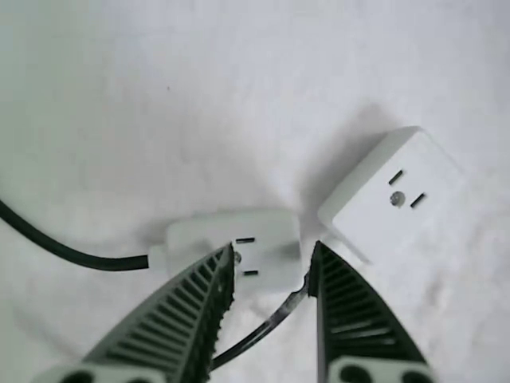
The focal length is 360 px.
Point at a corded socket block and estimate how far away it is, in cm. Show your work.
Position in the image: (263, 235)
Edge pixels: (149, 257), (300, 249)
Apparent size = sqrt((300 - 149)^2 + (257 - 249)^2) = 151 px
Actual size: about 5.4 cm
Depth = focal length * actual size / apparent size = 360 * 5.4 / 151 = 12.9 cm
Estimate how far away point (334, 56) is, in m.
0.14
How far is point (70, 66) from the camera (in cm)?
13.2
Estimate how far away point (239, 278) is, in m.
0.13
